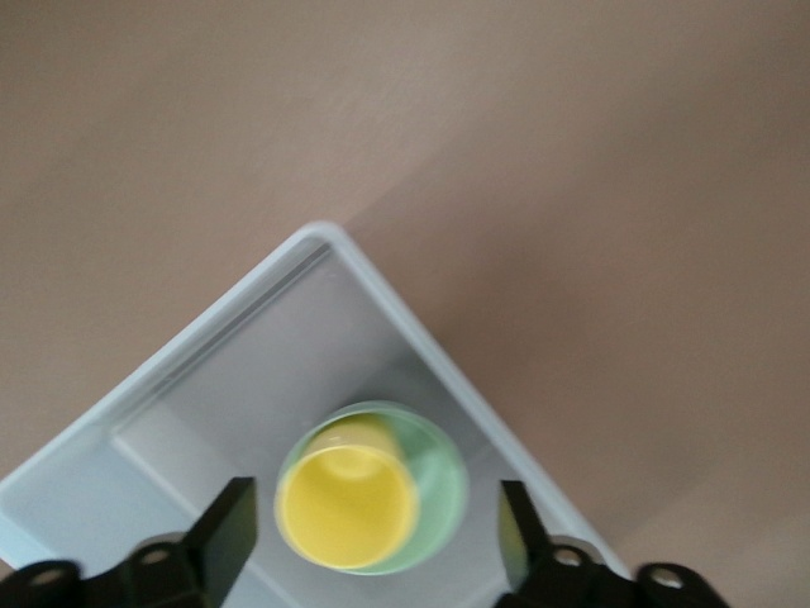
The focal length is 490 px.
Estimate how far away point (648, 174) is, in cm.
33.7
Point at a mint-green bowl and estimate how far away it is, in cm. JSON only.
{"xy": [437, 480], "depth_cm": 35.0}
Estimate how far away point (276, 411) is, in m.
0.353
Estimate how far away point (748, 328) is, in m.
0.368
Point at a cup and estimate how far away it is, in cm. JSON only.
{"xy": [348, 507], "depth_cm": 29.7}
